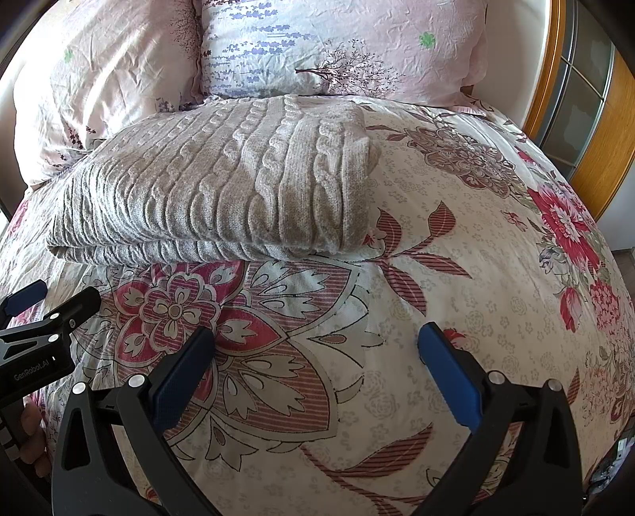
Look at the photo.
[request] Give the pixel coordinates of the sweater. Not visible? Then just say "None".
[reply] (222, 187)
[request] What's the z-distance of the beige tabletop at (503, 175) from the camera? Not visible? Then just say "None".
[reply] None
